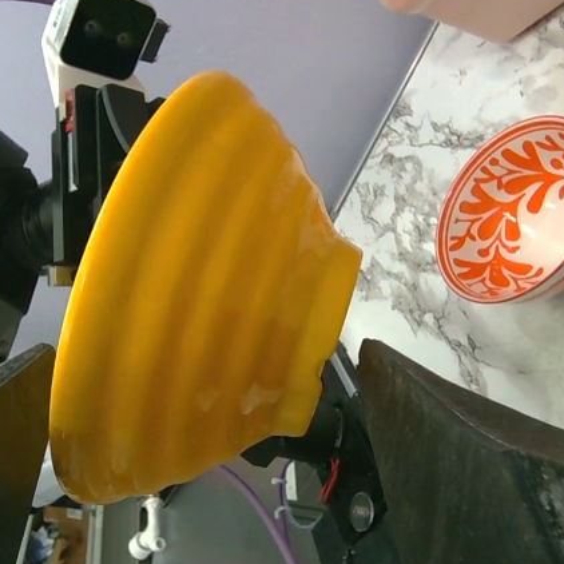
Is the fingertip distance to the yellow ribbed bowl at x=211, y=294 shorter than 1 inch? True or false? False.
